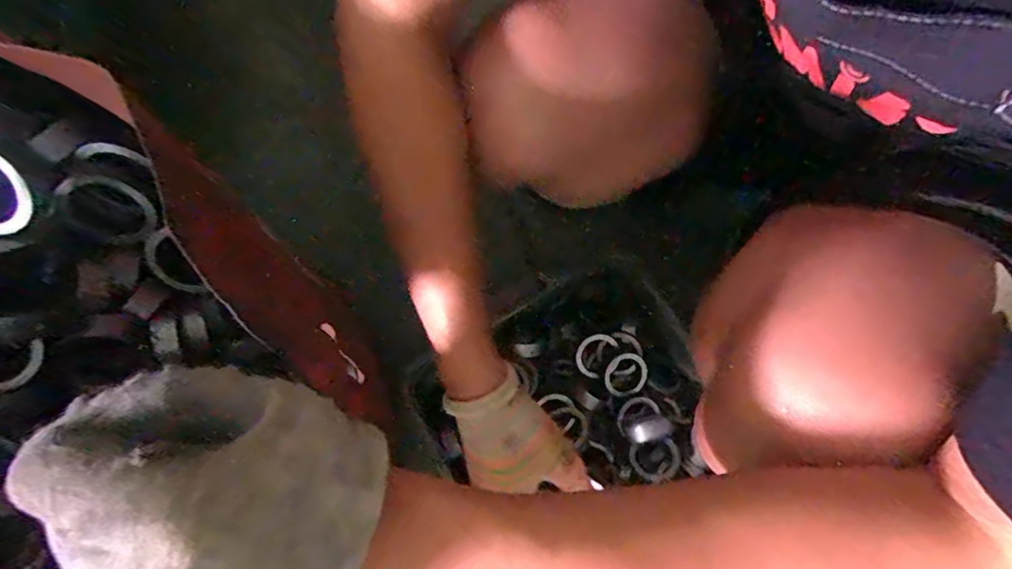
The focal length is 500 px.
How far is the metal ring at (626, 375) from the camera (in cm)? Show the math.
Edges: (603, 375), (647, 375)
Actual size ~ 5.1 cm
Apparent size = 647 - 603 = 44 px
Depth = focal length * actual size / apparent size = 500 * 5.1 / 44 = 58.0 cm
